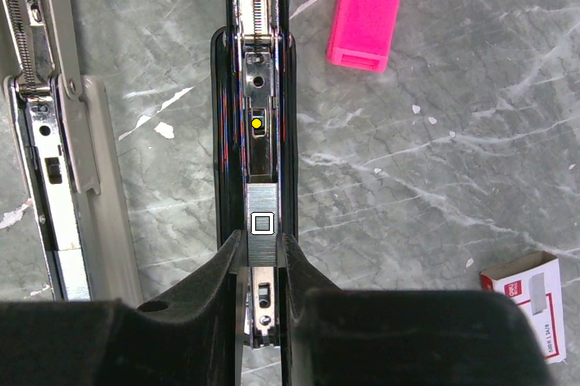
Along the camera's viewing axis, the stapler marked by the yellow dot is 13.9cm out.
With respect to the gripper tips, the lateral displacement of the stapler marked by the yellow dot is 0.3cm left.
